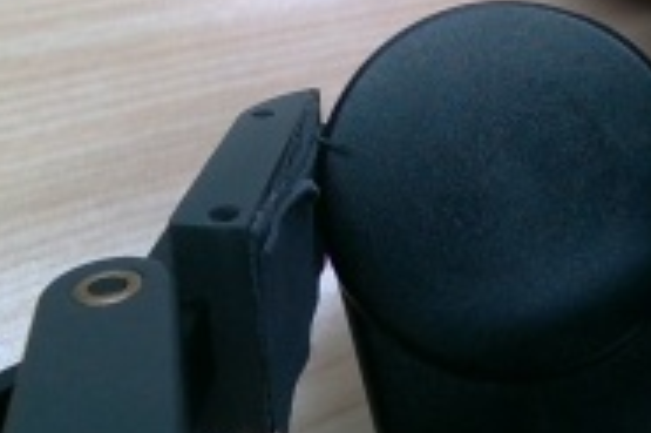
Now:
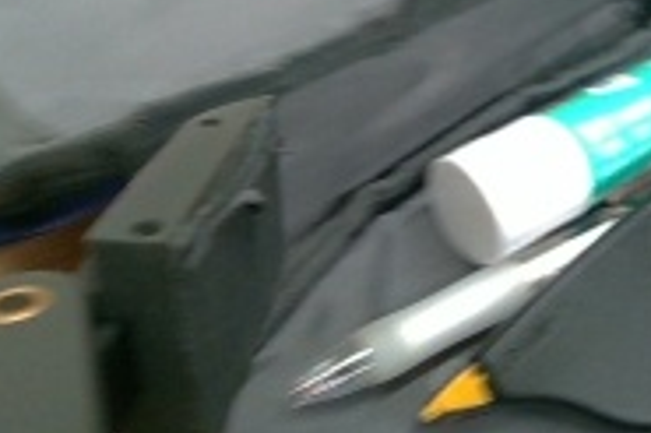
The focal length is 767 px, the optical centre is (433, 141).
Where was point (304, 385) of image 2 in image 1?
out of view
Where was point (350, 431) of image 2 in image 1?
out of view
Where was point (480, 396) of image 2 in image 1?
out of view
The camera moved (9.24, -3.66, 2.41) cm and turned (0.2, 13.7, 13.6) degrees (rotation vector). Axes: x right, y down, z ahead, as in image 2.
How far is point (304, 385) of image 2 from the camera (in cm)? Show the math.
In image 1: out of view, so can't triangulate
Depth: about 14.6 cm
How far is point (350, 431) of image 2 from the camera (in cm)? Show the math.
In image 1: out of view, so can't triangulate
Depth: about 14.2 cm
